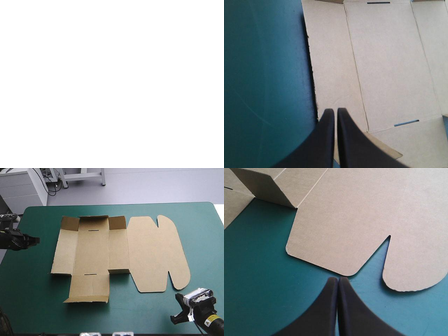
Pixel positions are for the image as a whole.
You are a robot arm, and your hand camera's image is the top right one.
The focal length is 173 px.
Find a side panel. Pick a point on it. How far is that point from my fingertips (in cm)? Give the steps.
Where the fingertips would meet: at (337, 120), depth ≈ 12.0 cm
Side panel: at (332, 63), depth ≈ 35.1 cm
Ahead = object depth - fingertip depth = 35.1 - 12.0 = 23.1 cm
Right of the fingertips ≈ -0.6 cm
Down from the fingertips ≈ -5.6 cm
Straight-line distance = √(ahead² + right² + down²) = √(23.1² + (-0.6)² + (-5.6)²) = 23.8 cm
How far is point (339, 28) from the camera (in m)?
0.373
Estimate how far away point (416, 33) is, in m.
0.418
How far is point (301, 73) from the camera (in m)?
0.331
